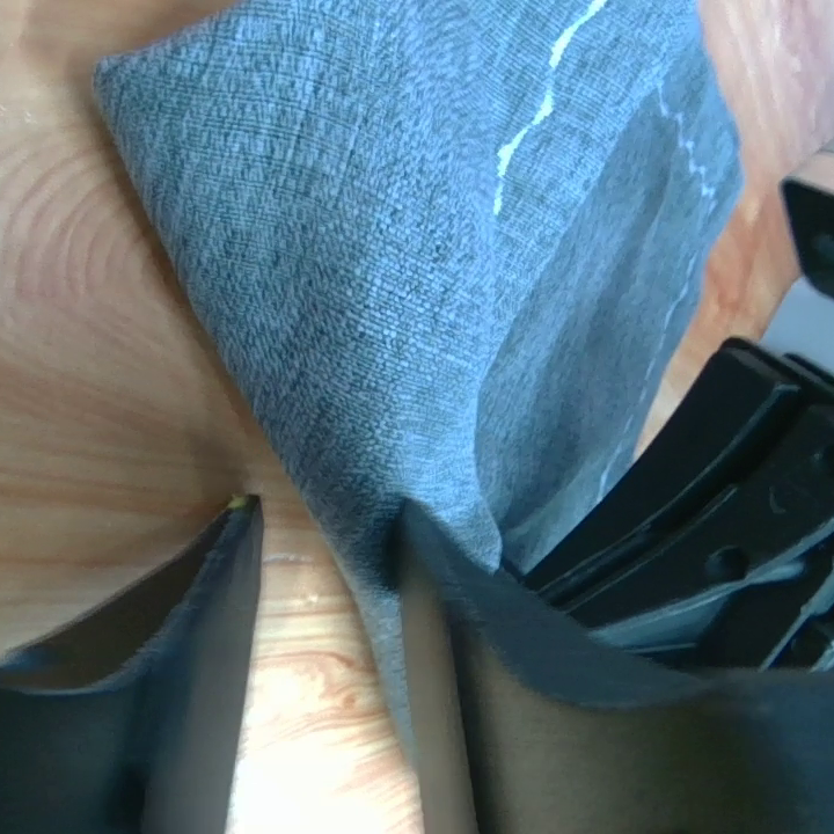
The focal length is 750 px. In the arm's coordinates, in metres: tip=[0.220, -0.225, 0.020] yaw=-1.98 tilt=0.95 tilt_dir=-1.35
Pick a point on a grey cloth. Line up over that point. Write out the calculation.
Grey cloth: at (434, 172)
Where the gripper would land: (325, 519)
Error right in the picture ≈ 0.010 m
Error up in the picture ≈ 0.067 m
Picture right, in the arm's axes = (cos(yaw), sin(yaw)) = (cos(-1.98), sin(-1.98)) = (-0.398, -0.917)
Picture up, in the arm's axes = (-sin(yaw), cos(yaw)) = (0.917, -0.398)
Move = error right · picture right + error up · picture up = 0.010 · (-0.398, -0.917) + 0.067 · (0.917, -0.398) = (0.057, -0.036) m
New position = tip + move = (0.220, -0.225) + (0.057, -0.036) = (0.277, -0.261) m
Distance to move = √(0.057² + (-0.036)²) = 0.067 m
Lined up before moving (within 0.02 m)? 0.067 ≥ 0.02, so no
